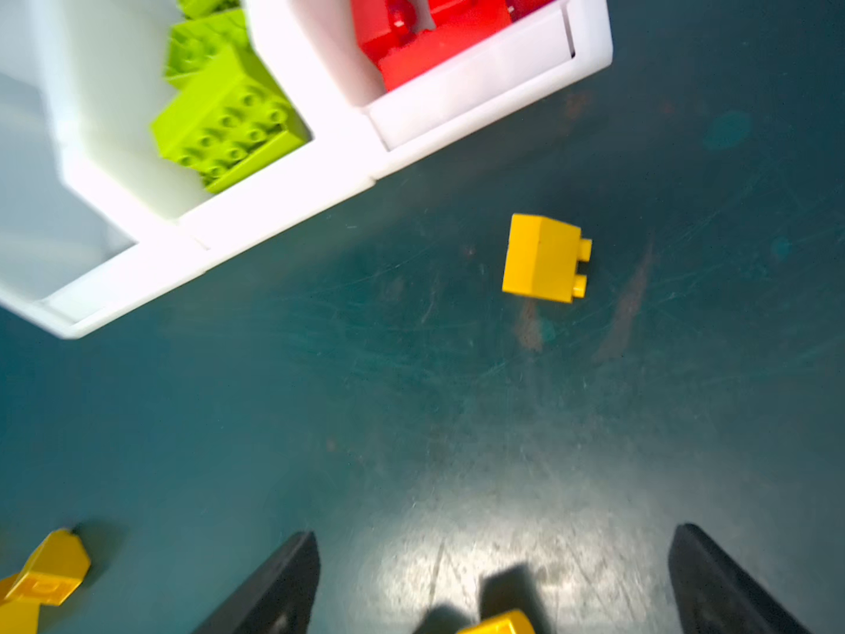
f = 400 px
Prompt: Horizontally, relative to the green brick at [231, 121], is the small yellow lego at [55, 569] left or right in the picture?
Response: Left.

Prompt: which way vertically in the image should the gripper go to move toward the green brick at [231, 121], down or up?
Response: Up.

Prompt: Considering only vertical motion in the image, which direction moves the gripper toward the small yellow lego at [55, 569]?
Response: Down.

